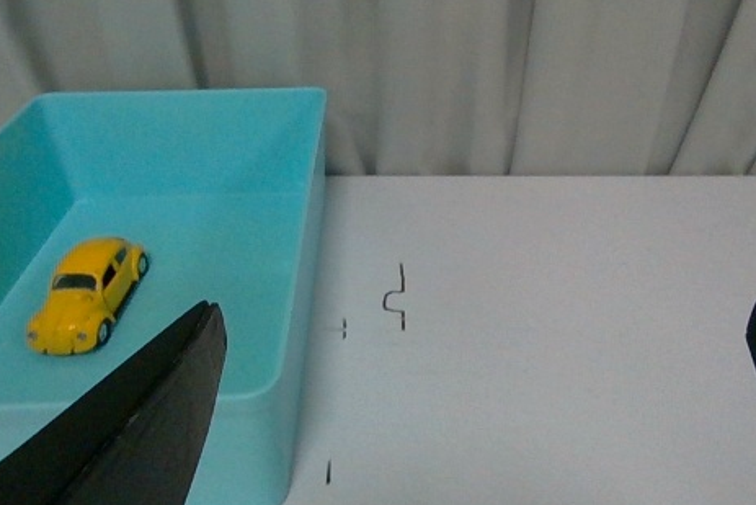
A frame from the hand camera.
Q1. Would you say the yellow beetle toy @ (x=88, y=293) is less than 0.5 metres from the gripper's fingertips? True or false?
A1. True

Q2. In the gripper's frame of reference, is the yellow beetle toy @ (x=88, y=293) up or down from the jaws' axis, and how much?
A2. Down by 0.207 metres

